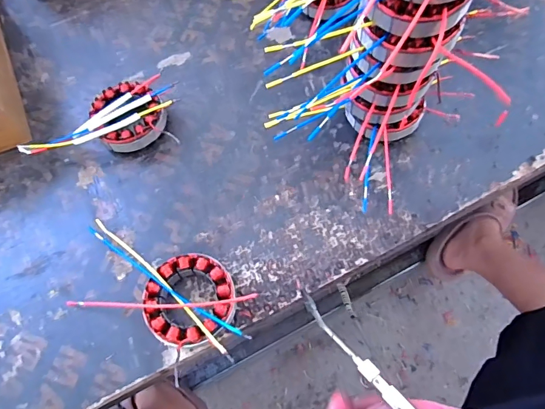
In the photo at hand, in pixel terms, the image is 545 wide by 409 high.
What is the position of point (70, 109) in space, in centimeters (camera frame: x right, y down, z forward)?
(-26.2, -12.3, 52.3)

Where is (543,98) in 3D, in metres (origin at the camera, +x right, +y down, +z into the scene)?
(0.328, -0.128, 0.490)

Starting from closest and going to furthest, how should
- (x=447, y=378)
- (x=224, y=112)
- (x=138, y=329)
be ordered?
(x=138, y=329) < (x=224, y=112) < (x=447, y=378)

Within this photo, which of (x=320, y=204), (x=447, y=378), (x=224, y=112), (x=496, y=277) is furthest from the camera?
(x=447, y=378)

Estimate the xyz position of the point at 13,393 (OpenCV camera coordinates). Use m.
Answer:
(-0.246, 0.180, 0.385)

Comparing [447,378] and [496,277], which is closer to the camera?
[496,277]

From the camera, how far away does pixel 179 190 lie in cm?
46.7

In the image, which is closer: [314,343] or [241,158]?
[241,158]

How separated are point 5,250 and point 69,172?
0.358 ft

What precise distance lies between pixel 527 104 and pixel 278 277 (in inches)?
14.03

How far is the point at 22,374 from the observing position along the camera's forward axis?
392 mm

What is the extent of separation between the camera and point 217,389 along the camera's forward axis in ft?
2.886

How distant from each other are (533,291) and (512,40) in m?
0.350

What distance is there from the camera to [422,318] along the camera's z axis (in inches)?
36.04

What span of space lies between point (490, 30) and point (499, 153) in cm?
18.5

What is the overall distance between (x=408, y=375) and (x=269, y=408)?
0.307m

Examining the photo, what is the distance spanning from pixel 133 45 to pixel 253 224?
324 millimetres

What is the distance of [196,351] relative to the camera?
15.48 inches

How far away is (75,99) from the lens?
1.737 feet

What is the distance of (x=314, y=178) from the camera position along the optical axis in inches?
18.16

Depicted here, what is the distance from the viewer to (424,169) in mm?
459

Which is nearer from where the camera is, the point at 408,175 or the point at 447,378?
the point at 408,175

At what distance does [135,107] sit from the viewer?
1.574ft
